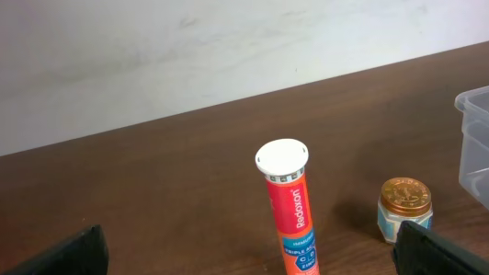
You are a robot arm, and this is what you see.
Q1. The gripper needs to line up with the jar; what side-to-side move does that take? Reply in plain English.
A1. Probably 12.1 centimeters to the right.

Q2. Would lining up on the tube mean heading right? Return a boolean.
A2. True

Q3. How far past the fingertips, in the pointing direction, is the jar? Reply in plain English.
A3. Around 11.7 centimeters to go.

